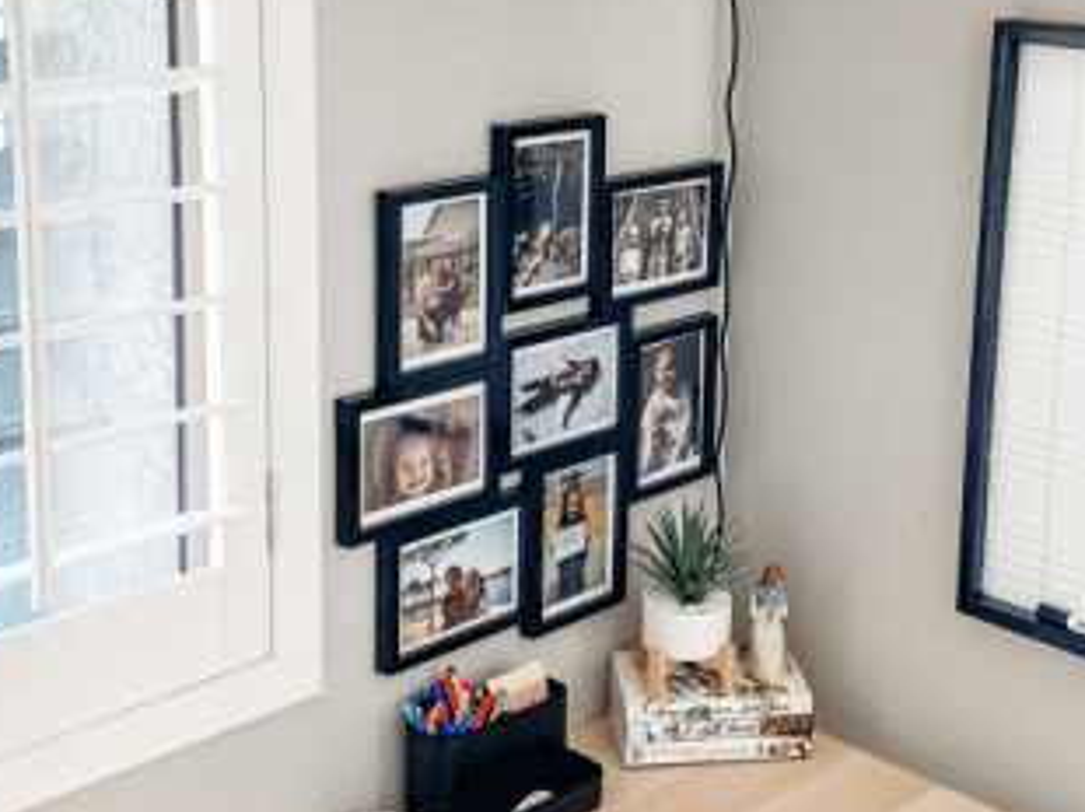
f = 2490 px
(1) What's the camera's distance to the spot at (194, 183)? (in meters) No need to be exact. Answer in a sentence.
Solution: The distance from the camera to the spot at (194, 183) is 1.8 meters.
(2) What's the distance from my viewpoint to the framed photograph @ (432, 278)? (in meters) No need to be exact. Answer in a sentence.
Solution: In this image, the depth of the framed photograph @ (432, 278) is roughly 2.0 meters.
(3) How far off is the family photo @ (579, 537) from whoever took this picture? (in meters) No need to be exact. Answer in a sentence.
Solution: The family photo @ (579, 537) has a depth from the camera of 2.1 meters.
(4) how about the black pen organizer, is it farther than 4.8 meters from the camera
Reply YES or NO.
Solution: NO
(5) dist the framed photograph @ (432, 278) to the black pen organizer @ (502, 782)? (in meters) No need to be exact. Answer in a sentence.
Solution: The segment joining the framed photograph @ (432, 278) and the black pen organizer @ (502, 782) has a length of 0.4 meters.
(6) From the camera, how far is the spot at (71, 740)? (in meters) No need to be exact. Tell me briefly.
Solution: The spot at (71, 740) sits 1.8 meters from the camera.
